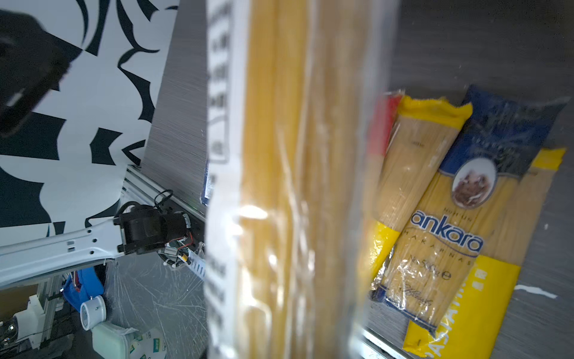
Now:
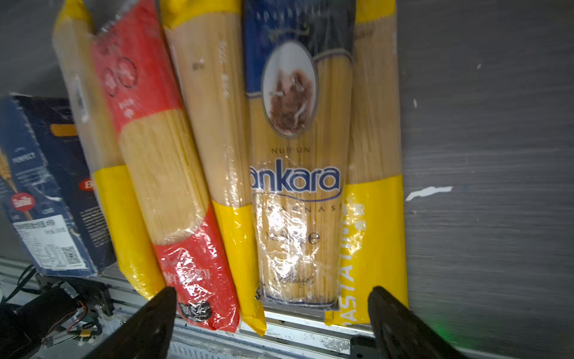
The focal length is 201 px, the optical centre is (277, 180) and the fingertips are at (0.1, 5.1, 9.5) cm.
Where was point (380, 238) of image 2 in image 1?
[487, 303]
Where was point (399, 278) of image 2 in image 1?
[487, 345]
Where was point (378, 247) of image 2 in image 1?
[482, 310]
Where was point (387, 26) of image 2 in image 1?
[548, 175]
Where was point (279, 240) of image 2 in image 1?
[418, 264]
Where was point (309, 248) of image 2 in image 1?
[439, 280]
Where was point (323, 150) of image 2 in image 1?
[478, 224]
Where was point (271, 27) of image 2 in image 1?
[478, 146]
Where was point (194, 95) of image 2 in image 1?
[403, 156]
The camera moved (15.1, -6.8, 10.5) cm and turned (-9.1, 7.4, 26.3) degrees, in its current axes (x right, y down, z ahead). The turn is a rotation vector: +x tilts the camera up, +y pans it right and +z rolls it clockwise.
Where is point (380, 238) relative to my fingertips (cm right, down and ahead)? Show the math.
Match in image 1: (487, 303)
Lens distortion: small
With the camera's turn undone = (487, 303) rotated by (9.1, -7.4, -26.3) degrees = (452, 171)
Parallax in x = 452 − 380 = 72 px
Pixels from centre = 452 − 277 = 175 px
Depth = (focal length × move right − pixels from centre × move ahead) / parallax = (201 × 15.1 − 175 × 10.5) / 72 = (3035.1 − 1837.5) / 72 = 1197.6 / 72 = 16.6 cm
Right of the camera ≈ 8.5 cm
Down from the camera ≈ 4.5 cm
From the fingertips = (right, down, depth) − fingertips = (8.5, 4.5, 16.6) − (0.1, 5.1, 9.5) = (8.4, -0.6, 7.1) cm
Is that point where the fingertips would close? no
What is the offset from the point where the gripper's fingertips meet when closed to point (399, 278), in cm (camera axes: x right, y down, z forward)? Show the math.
Match in image 1: (487, 345)
Lens distortion: small, but non-square pixels can throw off triangulation
Depth ≈ 17.9 cm
Right of the camera ≈ 10.9 cm
Down from the camera ≈ 8.1 cm
From the fingertips = (right, down, depth) − fingertips = (10.9, 8.1, 17.9) − (0.1, 5.1, 9.5) = (10.8, 3.0, 8.4) cm
Is that point where the fingertips would close? no
